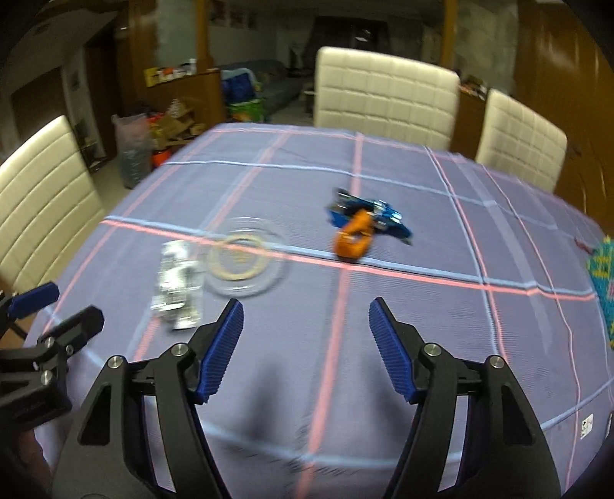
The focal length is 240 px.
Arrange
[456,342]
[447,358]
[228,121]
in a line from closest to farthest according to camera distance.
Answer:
[447,358] < [456,342] < [228,121]

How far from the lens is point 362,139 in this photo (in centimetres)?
43.7

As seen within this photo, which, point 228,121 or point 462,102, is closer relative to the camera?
point 462,102

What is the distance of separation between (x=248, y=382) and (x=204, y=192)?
0.811 ft

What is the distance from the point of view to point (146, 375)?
0.199 ft

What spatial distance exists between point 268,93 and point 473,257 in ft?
11.624

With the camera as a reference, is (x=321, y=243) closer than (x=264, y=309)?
No

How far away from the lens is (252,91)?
222.0 cm

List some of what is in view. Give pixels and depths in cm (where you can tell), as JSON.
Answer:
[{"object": "clear glass dish", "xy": [244, 261]}, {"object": "crumpled orange wrapper", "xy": [355, 238], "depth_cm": 21.4}, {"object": "blue wrapper", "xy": [391, 218], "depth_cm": 23.0}, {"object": "flat silver wrapper", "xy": [179, 292], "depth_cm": 15.7}]

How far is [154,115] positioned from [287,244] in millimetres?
2525

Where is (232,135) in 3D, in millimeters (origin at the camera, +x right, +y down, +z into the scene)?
(-158, -236, 448)

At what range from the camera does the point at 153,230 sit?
243mm

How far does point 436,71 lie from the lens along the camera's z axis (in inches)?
16.84

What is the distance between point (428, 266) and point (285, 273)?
140 millimetres

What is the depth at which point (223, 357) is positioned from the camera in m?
0.083

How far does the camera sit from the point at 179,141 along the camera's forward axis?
1.847 m

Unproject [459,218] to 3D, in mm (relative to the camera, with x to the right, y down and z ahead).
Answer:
(205, -37, 270)

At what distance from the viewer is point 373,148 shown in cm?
40.7
